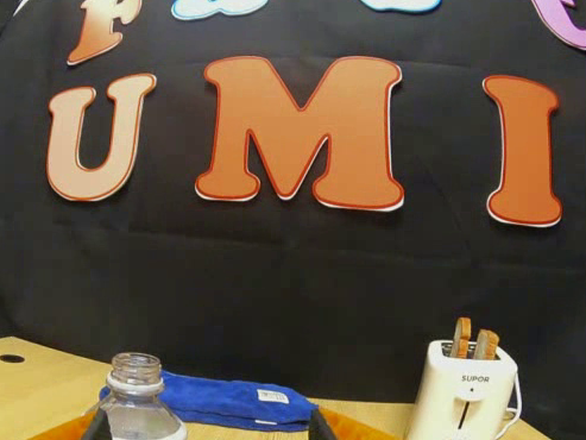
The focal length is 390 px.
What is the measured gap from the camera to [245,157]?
59.3 cm

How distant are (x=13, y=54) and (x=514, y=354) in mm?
1339

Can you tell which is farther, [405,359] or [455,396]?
[405,359]

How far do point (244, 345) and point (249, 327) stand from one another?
3.6cm

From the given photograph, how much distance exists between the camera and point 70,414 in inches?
15.01

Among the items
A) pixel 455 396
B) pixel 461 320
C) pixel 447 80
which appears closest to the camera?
pixel 455 396

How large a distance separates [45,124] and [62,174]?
0.503ft

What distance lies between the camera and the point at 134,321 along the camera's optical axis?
593mm

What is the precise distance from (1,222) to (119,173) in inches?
12.74

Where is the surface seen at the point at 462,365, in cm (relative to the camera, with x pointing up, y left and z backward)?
(-17.9, -20.5, -37.3)

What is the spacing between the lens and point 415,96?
1.880 feet

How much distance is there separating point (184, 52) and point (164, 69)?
5.5 centimetres

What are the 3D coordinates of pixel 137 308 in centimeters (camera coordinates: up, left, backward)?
(-17.5, 26.7, -59.4)

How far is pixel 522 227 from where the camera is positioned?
1.713 ft

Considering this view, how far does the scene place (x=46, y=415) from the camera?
0.359 m

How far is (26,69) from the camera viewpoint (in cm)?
68.9

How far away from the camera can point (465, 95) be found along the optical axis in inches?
22.10

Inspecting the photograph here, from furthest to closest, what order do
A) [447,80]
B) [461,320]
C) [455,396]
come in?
[447,80], [461,320], [455,396]

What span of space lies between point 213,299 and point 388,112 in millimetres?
443

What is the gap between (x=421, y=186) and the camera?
0.555 m

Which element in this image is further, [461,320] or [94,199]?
[94,199]

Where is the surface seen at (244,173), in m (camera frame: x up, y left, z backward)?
(0.085, 0.075, -0.590)
